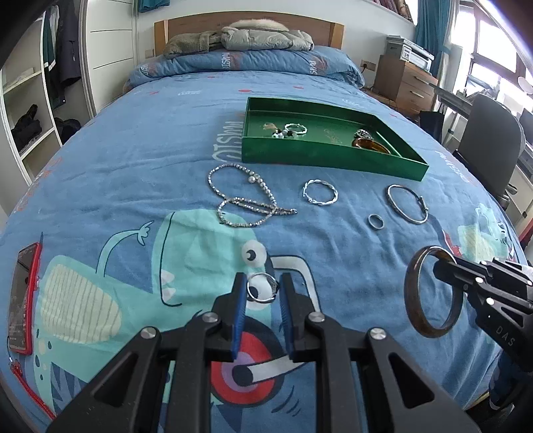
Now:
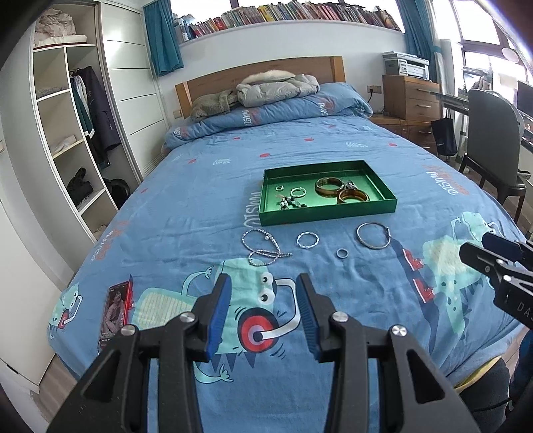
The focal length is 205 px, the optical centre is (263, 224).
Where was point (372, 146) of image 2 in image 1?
[371, 109]
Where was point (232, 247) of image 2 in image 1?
[189, 191]
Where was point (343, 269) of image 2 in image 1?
[381, 248]
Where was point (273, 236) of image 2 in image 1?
[263, 179]
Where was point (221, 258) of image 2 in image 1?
[168, 208]
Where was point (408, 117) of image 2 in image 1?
[398, 99]
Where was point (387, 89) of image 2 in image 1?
[382, 69]
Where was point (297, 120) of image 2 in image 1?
[282, 72]
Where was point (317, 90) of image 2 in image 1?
[311, 48]
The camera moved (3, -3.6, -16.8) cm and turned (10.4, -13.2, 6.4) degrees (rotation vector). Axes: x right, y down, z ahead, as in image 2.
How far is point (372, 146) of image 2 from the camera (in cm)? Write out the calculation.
Same point in image 1: (371, 109)
Lens distortion: too large to triangulate
Depth ≈ 72.1 cm
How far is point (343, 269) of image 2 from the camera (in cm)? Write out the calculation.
Same point in image 1: (381, 248)
Lens distortion: too large to triangulate
Depth ≈ 31.0 cm
